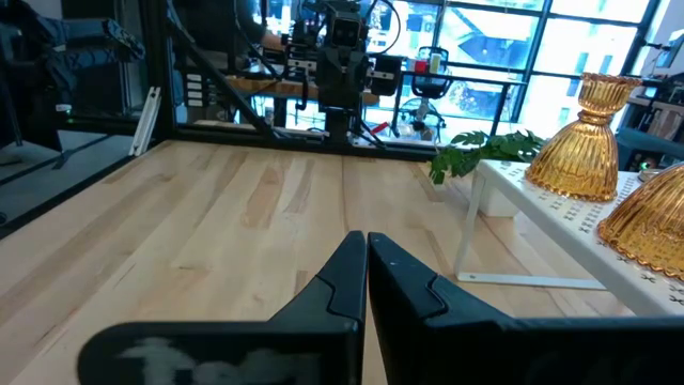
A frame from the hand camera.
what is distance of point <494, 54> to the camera 340.7 centimetres.
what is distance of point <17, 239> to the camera 37.8 centimetres.
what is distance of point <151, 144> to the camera 70.7 centimetres.
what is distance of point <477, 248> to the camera 46.0 centimetres.
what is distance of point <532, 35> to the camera 336.0 centimetres.
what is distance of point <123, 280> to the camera 33.5 centimetres.
